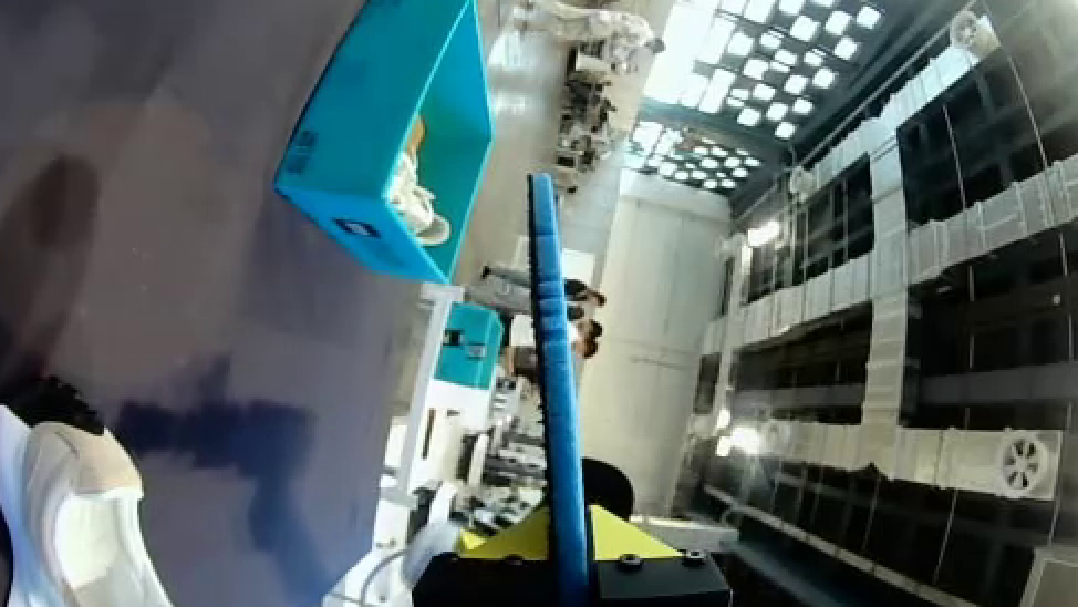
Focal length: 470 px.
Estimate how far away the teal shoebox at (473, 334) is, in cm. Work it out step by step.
Actual size ≈ 28.4 cm
Edges: (462, 383), (481, 305)
Size in the image = √((481 − 462)² + (383 − 305)²) = 80 px
Depth = focal length × actual size / size in the image = 470 × 28.4 / 80 = 166.8 cm
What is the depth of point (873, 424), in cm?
514.6
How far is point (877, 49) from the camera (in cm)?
551.5
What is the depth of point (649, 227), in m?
8.376
